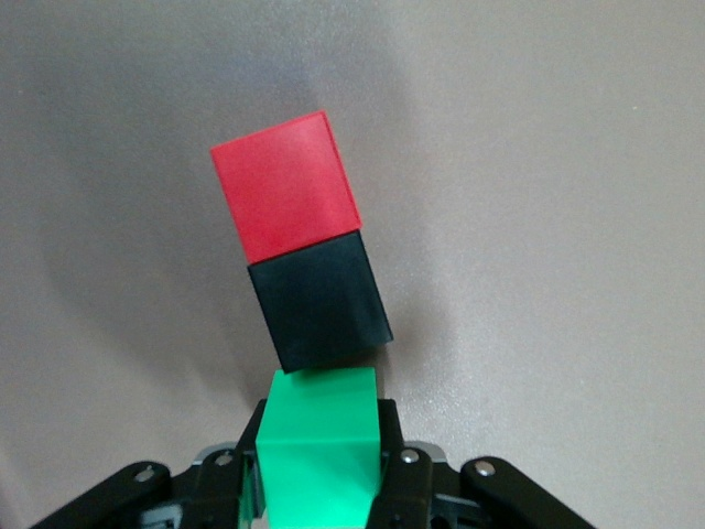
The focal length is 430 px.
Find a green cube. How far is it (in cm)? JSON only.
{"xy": [320, 430], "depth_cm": 12.1}
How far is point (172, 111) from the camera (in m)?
0.15
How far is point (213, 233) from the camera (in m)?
0.15
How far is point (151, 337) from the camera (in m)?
0.16
